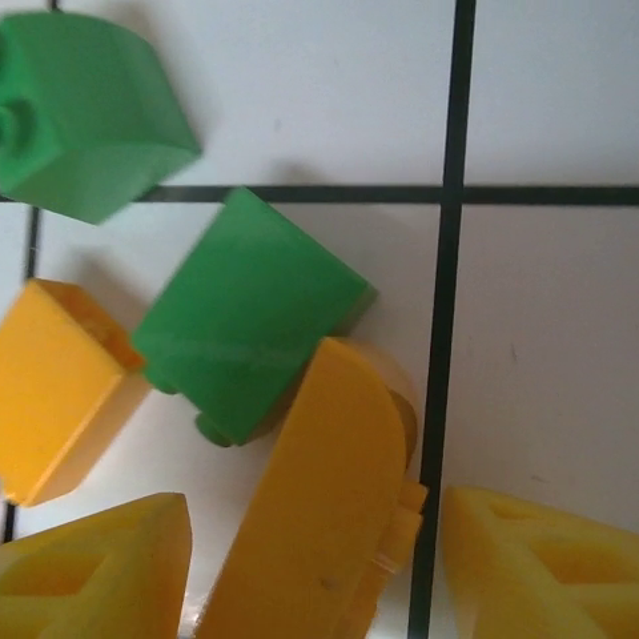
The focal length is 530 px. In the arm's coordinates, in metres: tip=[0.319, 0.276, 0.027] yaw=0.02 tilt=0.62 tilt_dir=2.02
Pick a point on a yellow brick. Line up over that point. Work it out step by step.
Yellow brick: at (322, 451)
Going straight down, the gripper lands at: (313, 519)
Gap right in the picture ≈ 0.006 m
Gap up in the picture ≈ 0.014 m
Picture right, in the arm's axes = (cos(yaw), sin(yaw)) = (cos(0.02), sin(0.02)) = (1.000, 0.020)
Picture up, in the arm's axes = (-sin(yaw), cos(yaw)) = (-0.020, 1.000)
Move = gap right × picture right + gap up × picture up = 0.006 × (1.000, 0.020) + 0.014 × (-0.020, 1.000) = (0.006, 0.014) m
Target = tip + move = (0.319, 0.276) + (0.006, 0.014) = (0.325, 0.290) m
Length of the move = √(0.006² + 0.014²) = 0.015 m
Lined up already (within 0.02 m)? 0.015 < 0.02, so yes
